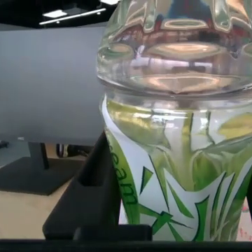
Straight-line distance, the spot at (x=21, y=167) to the spot at (x=70, y=136)?
a) 23.7 cm b) 12.0 cm
a) 23.7 cm
Could you check which is nearer to the camera, the spot at (x=21, y=167) or the spot at (x=46, y=45)?
a) the spot at (x=46, y=45) b) the spot at (x=21, y=167)
a) the spot at (x=46, y=45)
What is the depth value of the spot at (x=28, y=179)?
a) 33.1 cm b) 16.5 cm c) 133.2 cm d) 66.4 cm
d) 66.4 cm
